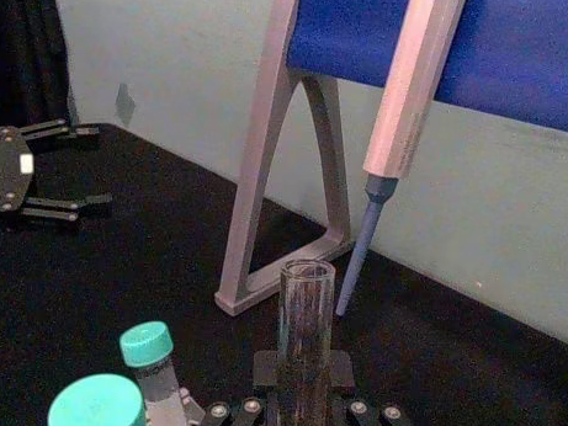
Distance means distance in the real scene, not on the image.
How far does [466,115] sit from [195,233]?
0.304 m

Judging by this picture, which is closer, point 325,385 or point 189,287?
point 325,385

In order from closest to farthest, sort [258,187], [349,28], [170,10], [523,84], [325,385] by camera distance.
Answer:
1. [325,385]
2. [523,84]
3. [349,28]
4. [258,187]
5. [170,10]

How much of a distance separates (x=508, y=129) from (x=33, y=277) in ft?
1.457

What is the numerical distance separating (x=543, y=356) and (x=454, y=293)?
0.091 metres

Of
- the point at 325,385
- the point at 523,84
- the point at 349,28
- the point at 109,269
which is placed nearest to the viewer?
the point at 325,385

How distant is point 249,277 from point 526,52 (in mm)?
295

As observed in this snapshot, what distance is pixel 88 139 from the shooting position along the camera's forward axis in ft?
1.289

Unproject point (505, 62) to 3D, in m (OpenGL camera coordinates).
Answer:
(0.113, 0.077, -0.247)

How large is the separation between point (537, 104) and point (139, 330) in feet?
0.721

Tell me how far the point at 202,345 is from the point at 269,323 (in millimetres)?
60

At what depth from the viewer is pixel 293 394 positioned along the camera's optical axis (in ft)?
0.464

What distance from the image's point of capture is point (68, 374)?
35.8cm

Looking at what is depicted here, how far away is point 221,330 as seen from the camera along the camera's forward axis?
0.402 meters

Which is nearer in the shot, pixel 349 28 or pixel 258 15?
pixel 349 28

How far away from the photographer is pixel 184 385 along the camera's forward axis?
0.350 meters

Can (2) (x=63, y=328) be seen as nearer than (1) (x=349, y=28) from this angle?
No

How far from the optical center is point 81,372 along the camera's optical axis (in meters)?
0.360

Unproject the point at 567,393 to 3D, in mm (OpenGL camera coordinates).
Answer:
(202, -129, -346)

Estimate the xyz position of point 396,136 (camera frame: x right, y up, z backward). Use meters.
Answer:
(0.061, 0.042, -0.265)

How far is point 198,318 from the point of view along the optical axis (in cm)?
41.6

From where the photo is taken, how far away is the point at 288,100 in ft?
1.205

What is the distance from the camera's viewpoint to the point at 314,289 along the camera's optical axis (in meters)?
0.137
